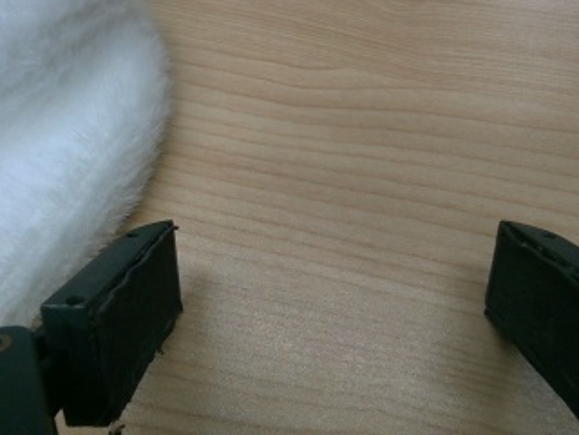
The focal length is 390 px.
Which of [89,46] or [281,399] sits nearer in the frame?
[281,399]

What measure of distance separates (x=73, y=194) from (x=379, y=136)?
92 millimetres

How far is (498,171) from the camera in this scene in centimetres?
11.8

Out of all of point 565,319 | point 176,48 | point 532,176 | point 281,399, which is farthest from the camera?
point 176,48

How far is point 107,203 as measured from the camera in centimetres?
11.2

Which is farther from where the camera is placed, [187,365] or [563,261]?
[187,365]

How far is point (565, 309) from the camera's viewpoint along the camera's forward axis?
0.06 metres

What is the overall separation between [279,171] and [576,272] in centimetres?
7.9

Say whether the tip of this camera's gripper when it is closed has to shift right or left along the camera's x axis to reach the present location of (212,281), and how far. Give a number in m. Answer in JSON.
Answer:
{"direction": "left", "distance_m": 0.032}

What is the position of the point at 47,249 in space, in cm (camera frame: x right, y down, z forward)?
(-6.3, 0.8, 10.4)

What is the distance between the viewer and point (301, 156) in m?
0.12

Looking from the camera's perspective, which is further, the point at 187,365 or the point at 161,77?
the point at 161,77

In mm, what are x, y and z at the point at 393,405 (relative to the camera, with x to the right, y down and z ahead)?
(23, 42, 88)

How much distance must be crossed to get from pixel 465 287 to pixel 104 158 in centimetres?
10.7

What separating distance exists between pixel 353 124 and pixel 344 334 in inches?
2.67

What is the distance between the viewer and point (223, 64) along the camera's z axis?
0.14 meters

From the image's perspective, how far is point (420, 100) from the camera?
133mm

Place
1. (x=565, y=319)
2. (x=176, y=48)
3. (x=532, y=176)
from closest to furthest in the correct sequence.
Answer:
(x=565, y=319) → (x=532, y=176) → (x=176, y=48)

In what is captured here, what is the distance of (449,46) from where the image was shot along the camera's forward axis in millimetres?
146

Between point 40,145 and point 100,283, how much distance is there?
0.08 m

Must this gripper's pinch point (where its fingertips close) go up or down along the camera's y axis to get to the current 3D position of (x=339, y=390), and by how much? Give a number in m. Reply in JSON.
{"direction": "down", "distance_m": 0.033}

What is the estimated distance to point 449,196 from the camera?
0.11 meters

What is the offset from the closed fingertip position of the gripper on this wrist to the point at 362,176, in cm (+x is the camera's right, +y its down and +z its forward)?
(1.0, -1.9, 0.6)

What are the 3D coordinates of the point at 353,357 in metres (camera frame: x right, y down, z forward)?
(0.015, 0.033, 0.093)

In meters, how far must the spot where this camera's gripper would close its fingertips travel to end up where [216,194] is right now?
0.04

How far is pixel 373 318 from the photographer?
0.319 ft

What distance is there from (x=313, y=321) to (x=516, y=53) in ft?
0.41
